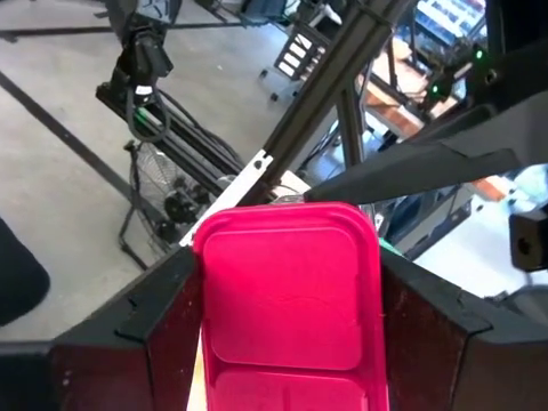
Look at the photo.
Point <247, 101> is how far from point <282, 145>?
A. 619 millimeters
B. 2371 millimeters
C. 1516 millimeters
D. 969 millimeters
B
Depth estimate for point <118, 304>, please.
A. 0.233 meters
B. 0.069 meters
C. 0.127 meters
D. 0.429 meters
B
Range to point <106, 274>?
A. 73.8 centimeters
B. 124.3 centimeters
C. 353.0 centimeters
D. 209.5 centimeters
B
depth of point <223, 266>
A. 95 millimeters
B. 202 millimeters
A
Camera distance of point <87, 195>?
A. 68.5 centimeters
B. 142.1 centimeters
B
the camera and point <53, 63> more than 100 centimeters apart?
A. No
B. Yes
B
